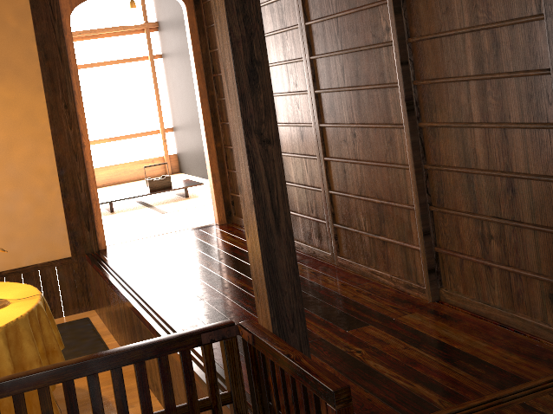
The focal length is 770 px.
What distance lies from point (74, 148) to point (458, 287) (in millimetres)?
3290

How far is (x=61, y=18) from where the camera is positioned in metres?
5.57

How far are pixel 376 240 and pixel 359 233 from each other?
15 cm

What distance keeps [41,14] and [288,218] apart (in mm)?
4041

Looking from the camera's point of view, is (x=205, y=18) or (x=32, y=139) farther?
(x=205, y=18)

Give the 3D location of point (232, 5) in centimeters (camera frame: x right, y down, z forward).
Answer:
(-12, -55, 205)

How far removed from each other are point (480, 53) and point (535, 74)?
0.32 meters

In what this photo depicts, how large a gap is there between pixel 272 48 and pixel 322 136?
0.78 metres

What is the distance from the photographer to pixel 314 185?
182 inches

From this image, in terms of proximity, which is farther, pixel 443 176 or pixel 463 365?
pixel 443 176

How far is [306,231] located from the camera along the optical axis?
486cm

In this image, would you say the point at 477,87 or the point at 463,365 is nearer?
the point at 463,365

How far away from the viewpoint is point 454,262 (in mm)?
3514

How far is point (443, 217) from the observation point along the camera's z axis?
11.5ft

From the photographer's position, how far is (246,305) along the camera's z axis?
13.0 feet

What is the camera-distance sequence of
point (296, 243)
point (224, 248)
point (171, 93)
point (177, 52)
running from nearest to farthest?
point (296, 243), point (224, 248), point (177, 52), point (171, 93)

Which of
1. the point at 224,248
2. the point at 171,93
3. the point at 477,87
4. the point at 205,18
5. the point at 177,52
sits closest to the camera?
the point at 477,87

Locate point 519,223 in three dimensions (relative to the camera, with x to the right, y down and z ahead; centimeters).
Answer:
(93, 6, 303)

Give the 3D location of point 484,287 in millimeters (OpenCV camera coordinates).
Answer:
(871, 333, 3352)

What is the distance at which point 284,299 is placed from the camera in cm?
220

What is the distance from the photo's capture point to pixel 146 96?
1441 centimetres

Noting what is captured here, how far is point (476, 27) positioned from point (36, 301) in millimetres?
2289

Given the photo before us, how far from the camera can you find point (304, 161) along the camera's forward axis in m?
4.67
